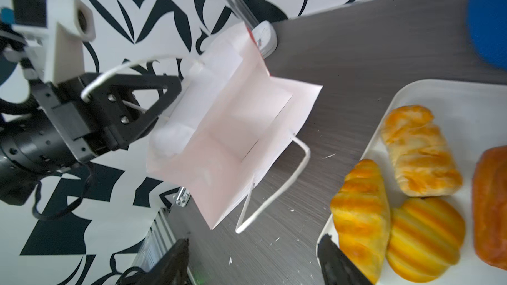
the white tray at 475,103 horizontal offset from tool tip: 0.283 meters right
the white tray at 475,103 axial distance ahead of gripper: 0.167 meters
lateral move to align with the braided loaf at 418,151: 0.200 meters right
